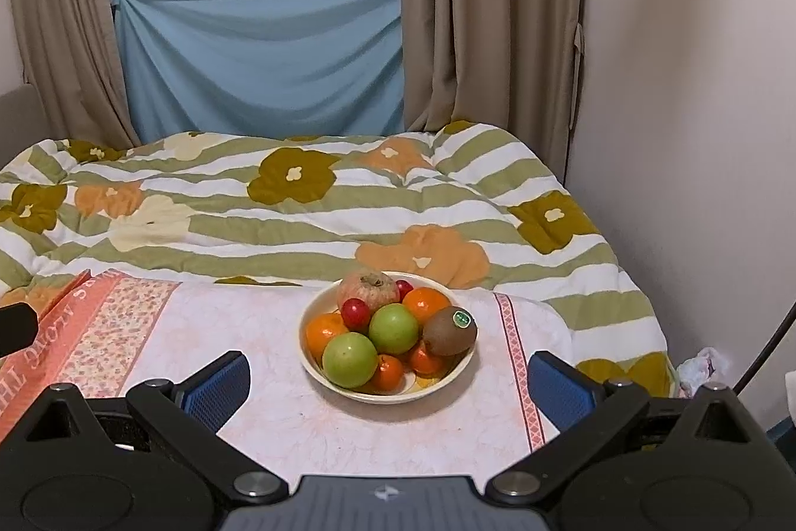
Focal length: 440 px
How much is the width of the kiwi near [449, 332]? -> Around 0.059 m across.
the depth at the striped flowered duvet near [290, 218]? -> I'd say 1.041 m.
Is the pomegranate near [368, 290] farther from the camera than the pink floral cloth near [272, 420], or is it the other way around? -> I'd go with the pomegranate.
